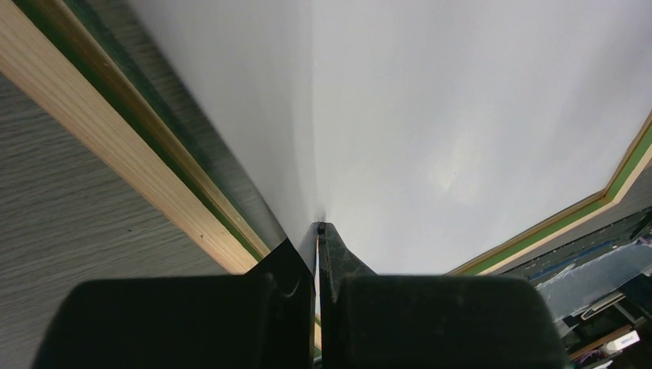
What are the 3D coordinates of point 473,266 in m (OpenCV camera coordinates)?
(0.146, 0.081, 0.328)

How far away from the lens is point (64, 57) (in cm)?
8.5

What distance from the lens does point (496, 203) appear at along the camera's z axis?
0.870ft

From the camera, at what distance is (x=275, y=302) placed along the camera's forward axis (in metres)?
0.04

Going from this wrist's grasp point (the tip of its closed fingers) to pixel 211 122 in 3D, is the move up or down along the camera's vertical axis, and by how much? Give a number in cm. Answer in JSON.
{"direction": "up", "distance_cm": 4.4}

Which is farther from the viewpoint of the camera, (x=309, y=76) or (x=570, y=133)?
(x=570, y=133)

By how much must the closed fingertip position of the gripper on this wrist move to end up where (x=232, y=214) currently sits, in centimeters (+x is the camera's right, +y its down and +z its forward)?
(-4.3, -0.4, 1.3)

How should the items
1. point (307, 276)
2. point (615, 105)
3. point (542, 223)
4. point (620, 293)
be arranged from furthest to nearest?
point (620, 293)
point (542, 223)
point (615, 105)
point (307, 276)

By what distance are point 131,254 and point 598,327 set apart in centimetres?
346.0

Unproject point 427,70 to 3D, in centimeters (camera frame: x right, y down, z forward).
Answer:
(4.8, -5.4, 15.5)

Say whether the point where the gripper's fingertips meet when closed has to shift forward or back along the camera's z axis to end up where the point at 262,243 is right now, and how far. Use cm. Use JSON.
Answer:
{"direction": "forward", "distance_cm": 3.8}

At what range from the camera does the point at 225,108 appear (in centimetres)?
13.2

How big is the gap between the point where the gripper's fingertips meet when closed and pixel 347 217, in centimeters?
6.2

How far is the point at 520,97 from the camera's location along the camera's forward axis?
0.19m

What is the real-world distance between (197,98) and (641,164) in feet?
1.21

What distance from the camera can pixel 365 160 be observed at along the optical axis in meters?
0.18

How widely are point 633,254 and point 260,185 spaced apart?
787 mm

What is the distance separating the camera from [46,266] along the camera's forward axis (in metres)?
0.15

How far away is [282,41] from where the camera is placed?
12.3 centimetres

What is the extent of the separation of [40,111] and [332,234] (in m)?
0.11

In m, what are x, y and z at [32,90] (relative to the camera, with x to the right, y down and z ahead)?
(-0.077, -0.025, 0.087)

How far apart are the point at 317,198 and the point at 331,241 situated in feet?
0.25

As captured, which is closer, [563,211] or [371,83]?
[371,83]

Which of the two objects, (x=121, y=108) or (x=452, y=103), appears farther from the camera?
(x=452, y=103)

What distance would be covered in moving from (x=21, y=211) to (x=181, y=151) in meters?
0.07

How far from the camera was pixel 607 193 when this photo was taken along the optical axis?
1.075 ft

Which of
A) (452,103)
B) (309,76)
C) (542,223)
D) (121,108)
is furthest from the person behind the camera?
(542,223)
